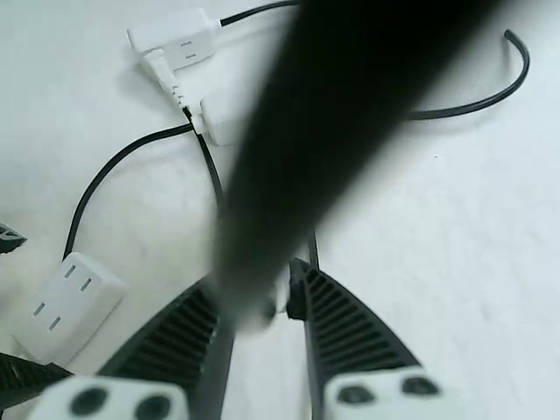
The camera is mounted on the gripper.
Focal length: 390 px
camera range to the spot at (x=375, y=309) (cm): 19.8
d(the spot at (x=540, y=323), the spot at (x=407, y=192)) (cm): 9.0
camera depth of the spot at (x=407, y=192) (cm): 21.9
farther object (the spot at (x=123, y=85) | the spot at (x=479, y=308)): spot at (x=123, y=85)
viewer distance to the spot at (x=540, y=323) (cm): 19.2
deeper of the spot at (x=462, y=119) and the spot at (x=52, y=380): spot at (x=462, y=119)
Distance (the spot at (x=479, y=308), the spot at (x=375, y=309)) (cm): 5.1
